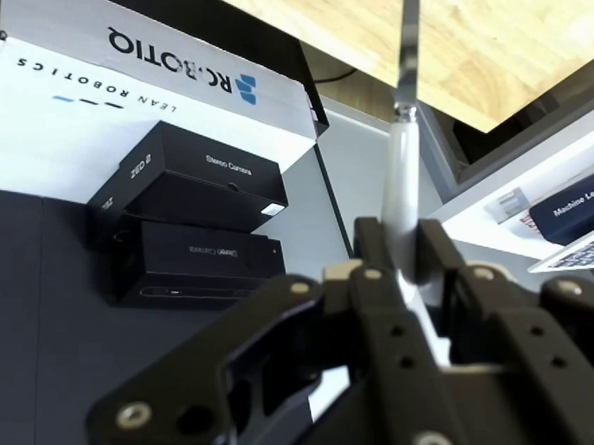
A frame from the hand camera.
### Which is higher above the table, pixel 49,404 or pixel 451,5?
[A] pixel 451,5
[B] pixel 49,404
B

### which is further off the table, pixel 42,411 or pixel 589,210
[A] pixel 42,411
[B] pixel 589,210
A

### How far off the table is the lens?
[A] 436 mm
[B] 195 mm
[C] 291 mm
C

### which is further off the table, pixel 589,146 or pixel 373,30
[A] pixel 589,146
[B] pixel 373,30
A

